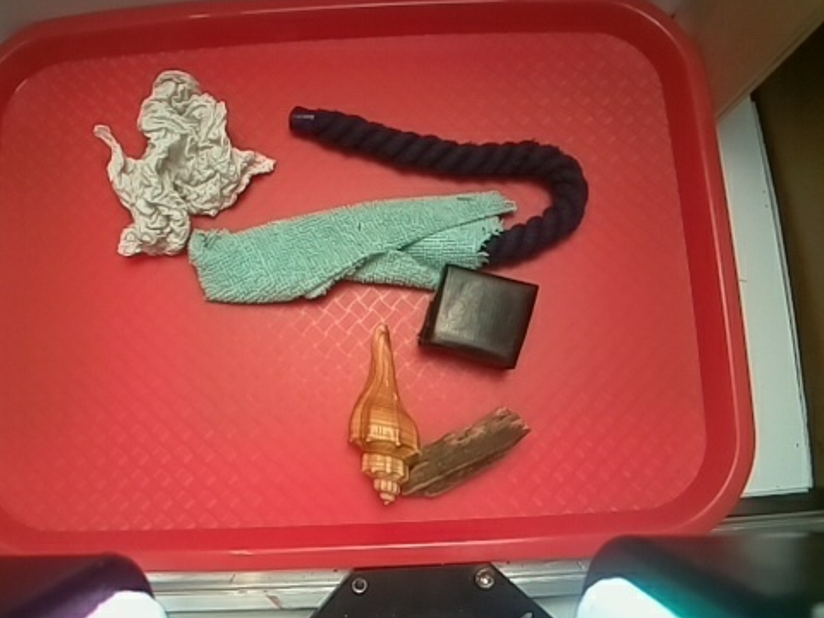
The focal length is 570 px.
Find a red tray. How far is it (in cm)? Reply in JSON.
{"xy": [52, 450], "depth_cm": 29.0}
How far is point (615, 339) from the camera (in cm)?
28.8
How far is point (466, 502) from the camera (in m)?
0.28
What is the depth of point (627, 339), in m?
0.29
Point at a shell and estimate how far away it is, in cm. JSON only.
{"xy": [385, 418], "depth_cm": 26.6}
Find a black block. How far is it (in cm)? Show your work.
Pixel: (479, 316)
Edge pixels: (432, 301), (527, 330)
Span in the image = √((527 − 432)² + (330 − 301)²) = 99 px
Physical span ≈ 4.7 cm
Depth = focal length × physical span ÷ span in the image = 570 × 4.7 ÷ 99 = 27.1 cm
